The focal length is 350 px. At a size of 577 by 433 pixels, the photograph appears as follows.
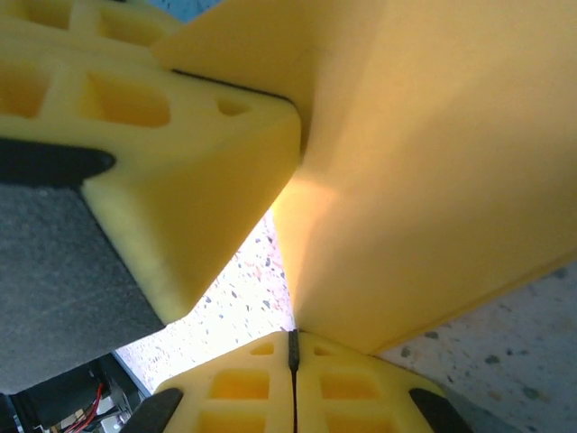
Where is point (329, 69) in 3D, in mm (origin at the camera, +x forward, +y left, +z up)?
(57, -6, 24)

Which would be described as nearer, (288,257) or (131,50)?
(131,50)

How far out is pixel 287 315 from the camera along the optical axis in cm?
9.5

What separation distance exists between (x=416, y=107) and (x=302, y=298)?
0.05 metres

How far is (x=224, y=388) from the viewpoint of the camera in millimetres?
70

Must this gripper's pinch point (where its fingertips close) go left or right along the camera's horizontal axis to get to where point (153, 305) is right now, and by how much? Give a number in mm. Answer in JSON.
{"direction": "left", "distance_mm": 21}

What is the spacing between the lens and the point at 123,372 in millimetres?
331

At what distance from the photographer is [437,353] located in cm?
6.4

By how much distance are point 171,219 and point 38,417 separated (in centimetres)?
38.4

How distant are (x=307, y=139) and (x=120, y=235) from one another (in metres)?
0.04

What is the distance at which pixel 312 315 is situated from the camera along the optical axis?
84 millimetres

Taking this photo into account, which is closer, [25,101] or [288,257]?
[25,101]

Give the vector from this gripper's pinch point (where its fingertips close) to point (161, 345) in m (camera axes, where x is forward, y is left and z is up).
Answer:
(0.105, 0.074, -0.036)

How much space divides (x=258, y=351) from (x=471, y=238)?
0.168 feet

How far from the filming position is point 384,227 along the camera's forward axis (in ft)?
0.20

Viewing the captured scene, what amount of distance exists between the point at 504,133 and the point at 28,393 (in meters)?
0.41

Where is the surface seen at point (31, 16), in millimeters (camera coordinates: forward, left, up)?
(54, 40, 31)

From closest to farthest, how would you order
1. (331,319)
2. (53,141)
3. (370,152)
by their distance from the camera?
(53,141) → (370,152) → (331,319)

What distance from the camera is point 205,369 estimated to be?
6.9cm

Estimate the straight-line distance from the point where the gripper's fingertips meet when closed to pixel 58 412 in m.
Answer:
0.34

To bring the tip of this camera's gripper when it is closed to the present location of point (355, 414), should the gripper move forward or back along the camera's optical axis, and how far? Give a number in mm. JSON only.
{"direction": "back", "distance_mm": 37}

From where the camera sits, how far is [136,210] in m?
0.04

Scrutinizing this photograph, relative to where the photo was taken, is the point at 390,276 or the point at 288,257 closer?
the point at 390,276

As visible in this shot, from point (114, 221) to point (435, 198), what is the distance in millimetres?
43

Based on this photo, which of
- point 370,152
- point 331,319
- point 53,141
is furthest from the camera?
point 331,319

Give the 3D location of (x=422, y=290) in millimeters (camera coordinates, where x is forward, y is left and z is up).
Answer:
(60, -23, -12)

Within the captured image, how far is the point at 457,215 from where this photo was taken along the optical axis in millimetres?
51
